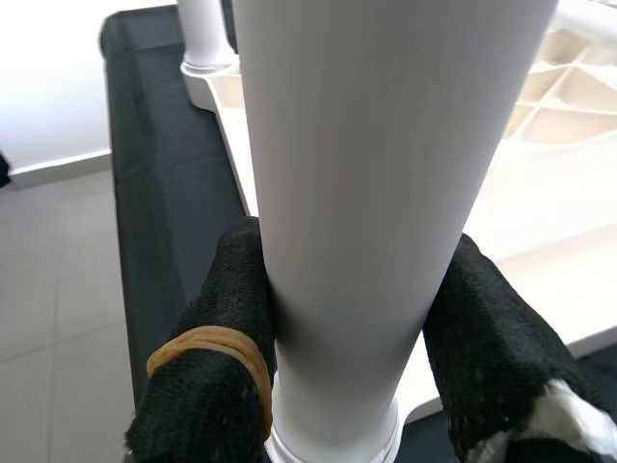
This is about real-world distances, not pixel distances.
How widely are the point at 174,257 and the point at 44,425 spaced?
0.81m

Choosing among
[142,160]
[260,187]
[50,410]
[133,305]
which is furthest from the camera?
[50,410]

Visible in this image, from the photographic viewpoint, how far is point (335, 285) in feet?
0.20

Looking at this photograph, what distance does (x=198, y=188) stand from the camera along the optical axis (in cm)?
31.7

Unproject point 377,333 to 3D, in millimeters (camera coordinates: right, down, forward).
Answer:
(13, 20, 71)

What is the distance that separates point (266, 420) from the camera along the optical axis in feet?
0.20

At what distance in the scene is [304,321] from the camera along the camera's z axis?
72 mm

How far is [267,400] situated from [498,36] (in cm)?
6.0

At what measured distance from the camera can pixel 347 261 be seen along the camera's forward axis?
59 millimetres

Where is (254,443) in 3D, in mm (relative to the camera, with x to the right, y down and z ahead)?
(-8, 33, 59)

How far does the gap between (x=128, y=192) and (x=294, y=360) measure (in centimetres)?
27.8

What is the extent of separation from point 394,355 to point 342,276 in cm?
2.9

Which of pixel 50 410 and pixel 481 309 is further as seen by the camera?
pixel 50 410

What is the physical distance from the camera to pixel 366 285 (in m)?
0.06

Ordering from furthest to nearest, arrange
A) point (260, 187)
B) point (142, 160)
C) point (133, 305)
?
point (142, 160), point (133, 305), point (260, 187)

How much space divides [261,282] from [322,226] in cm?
2.1

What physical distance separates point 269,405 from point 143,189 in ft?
0.96

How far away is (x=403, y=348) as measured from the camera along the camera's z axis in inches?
3.12

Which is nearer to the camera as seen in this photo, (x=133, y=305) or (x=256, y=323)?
(x=256, y=323)

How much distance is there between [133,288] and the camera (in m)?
0.25

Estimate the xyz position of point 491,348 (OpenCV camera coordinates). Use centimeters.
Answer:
(2.8, 1.9, 5.9)

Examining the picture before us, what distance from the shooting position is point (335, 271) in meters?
0.06

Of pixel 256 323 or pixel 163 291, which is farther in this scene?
pixel 163 291
